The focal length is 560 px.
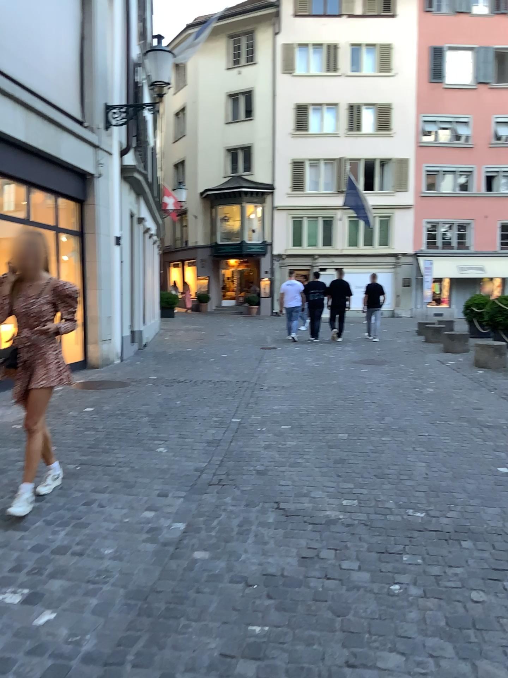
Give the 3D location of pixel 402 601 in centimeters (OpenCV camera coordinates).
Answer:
(63, 113, 236)

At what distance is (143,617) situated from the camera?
7.52 ft

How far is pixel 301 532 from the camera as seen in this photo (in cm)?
306

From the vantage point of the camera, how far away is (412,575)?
2580 mm

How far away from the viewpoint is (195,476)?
3973 mm

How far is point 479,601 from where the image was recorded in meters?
2.36

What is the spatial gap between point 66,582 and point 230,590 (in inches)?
29.7

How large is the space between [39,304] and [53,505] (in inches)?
48.4

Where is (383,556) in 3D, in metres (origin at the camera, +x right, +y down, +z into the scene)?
(0.64, 1.10, 2.76)

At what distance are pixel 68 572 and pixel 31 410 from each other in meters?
1.13

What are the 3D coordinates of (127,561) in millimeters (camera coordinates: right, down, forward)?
(-619, 1128, 2756)

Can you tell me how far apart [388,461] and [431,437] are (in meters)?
0.76

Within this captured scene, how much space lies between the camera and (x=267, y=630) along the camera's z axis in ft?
7.18

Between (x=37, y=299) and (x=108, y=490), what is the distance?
1317 mm

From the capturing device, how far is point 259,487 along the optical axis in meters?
3.76

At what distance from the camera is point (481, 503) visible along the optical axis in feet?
11.2

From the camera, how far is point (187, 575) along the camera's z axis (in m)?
2.63
